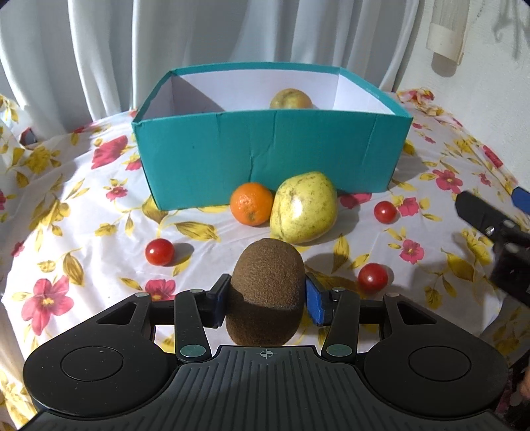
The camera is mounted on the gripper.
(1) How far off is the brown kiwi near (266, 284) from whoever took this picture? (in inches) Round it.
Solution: About 5 inches.
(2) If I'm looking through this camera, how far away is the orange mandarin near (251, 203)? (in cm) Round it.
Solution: About 23 centimetres.
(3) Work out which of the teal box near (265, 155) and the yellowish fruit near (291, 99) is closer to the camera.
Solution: The teal box.
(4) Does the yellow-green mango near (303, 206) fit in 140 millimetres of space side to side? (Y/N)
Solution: Y.
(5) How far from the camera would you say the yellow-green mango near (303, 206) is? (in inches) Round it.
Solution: About 8 inches.
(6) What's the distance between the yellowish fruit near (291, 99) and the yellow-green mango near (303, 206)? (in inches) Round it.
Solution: About 9 inches.
